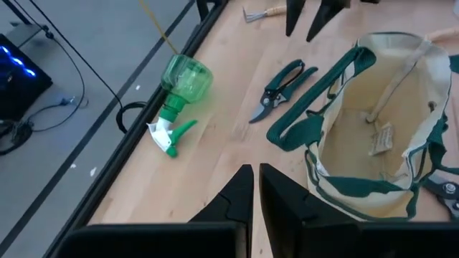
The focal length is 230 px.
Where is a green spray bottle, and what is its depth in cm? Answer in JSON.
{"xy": [187, 78], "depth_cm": 40.8}
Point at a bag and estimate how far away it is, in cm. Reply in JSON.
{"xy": [370, 136], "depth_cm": 35.0}
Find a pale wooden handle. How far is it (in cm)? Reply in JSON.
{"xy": [440, 35], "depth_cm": 42.6}
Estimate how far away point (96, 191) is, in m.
0.368
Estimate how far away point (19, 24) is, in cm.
263.7
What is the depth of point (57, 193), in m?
1.411
